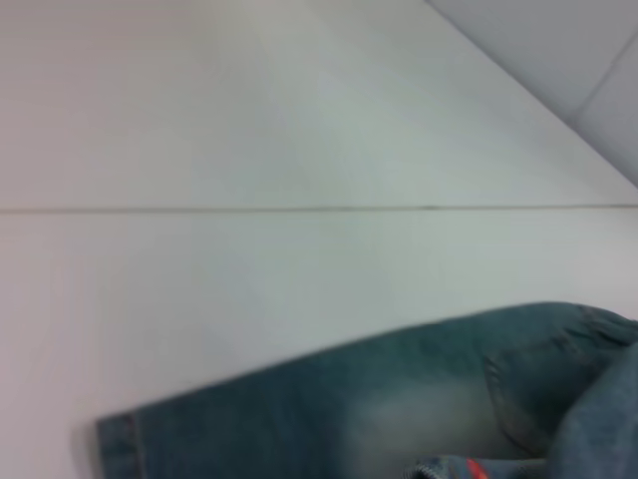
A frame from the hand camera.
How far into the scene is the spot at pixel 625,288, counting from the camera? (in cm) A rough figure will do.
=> 62
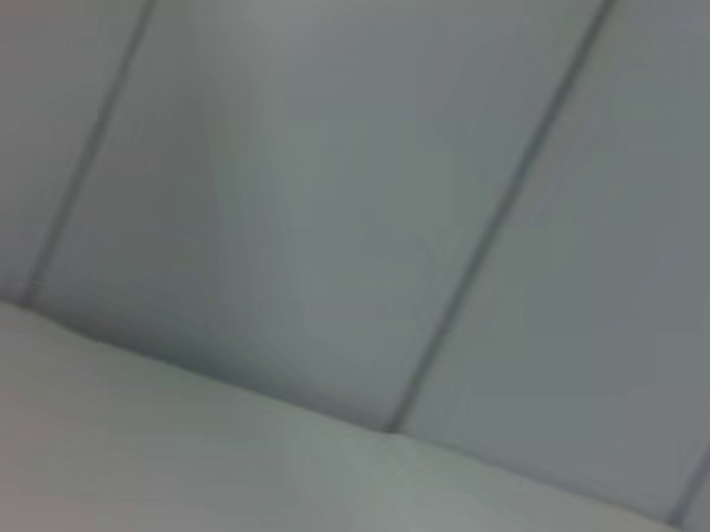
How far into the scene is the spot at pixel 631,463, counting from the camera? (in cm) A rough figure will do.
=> 118
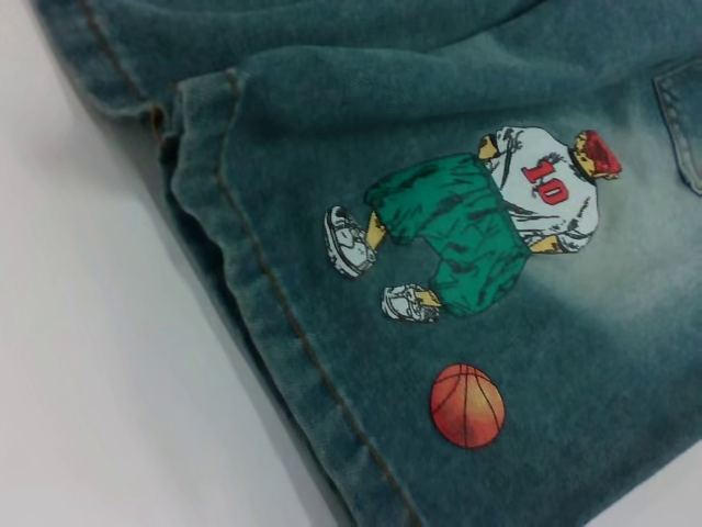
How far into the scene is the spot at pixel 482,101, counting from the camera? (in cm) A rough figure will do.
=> 26
